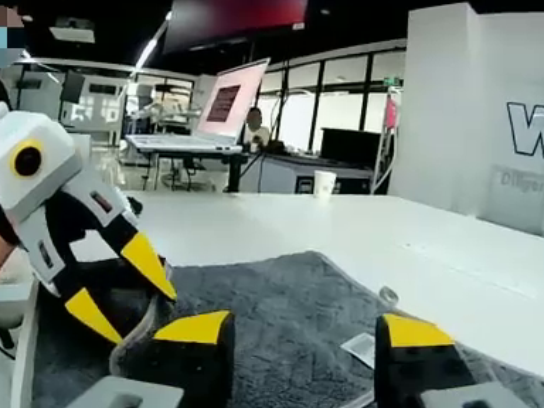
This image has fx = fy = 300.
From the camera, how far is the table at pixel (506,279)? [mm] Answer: Close to 374 millimeters.
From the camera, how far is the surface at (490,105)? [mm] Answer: Close to 2030 millimeters.
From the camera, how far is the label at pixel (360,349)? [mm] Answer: Close to 213 millimeters.
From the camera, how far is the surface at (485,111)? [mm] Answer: Close to 2083 millimeters.
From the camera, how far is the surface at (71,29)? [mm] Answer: Close to 3691 millimeters.
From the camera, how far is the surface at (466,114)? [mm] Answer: Close to 2136 millimeters.
